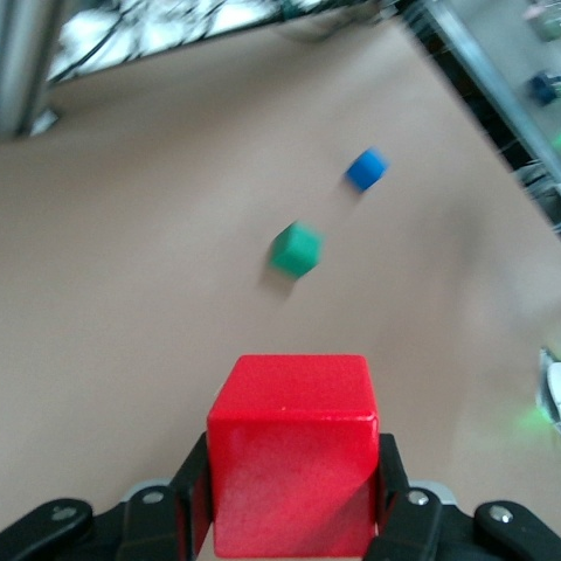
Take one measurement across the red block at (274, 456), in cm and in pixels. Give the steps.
True span ≈ 4.9 cm
Endpoints: (208, 456), (379, 456)
Span in the image = 379 − 208 = 171 px
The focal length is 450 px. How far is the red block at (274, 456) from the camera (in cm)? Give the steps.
Depth = focal length × true span / span in the image = 450 × 4.9 / 171 = 12.9 cm
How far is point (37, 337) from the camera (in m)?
0.411
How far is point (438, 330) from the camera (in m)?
0.836
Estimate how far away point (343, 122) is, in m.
0.934
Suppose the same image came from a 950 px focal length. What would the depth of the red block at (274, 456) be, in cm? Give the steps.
Depth = focal length × true span / span in the image = 950 × 4.9 / 171 = 27.2 cm
